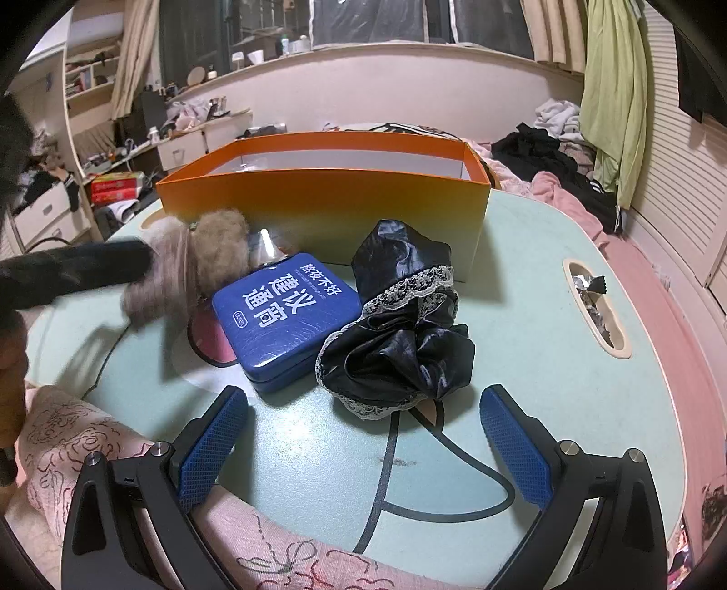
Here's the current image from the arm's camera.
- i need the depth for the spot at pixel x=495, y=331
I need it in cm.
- 16.5 cm
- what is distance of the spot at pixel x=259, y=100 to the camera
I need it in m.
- 1.203 m
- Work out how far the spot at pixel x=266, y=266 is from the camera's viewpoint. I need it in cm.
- 16.2 cm
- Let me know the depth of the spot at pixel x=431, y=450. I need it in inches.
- 4.4 in
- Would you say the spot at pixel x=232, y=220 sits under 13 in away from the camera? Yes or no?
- yes
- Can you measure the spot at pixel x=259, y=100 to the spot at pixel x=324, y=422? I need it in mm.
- 1747 mm
